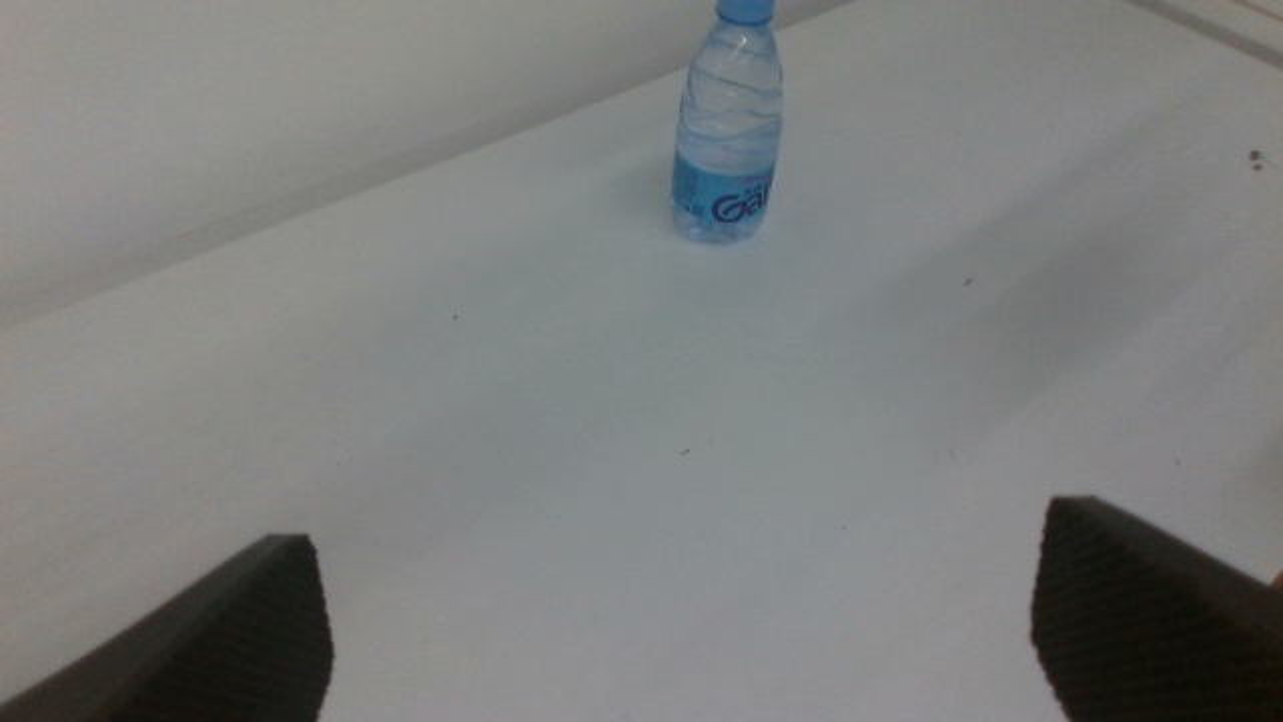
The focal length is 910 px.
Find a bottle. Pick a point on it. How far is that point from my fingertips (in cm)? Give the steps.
Where the fingertips would meet: at (680, 584), depth: about 11.9 cm
Bottle: at (730, 131), depth: about 54.1 cm
Ahead = object depth - fingertip depth = 54.1 - 11.9 = 42.2 cm
Right of the fingertips: about 4.3 cm
Down from the fingertips: about -16.8 cm
Distance = sqrt(ahead^2 + right^2 + down^2) = sqrt(42.2^2 + 4.3^2 + (-16.8)^2) = 45.6 cm
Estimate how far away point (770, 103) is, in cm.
53.5
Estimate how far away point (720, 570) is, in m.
0.45
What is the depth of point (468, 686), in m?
0.41
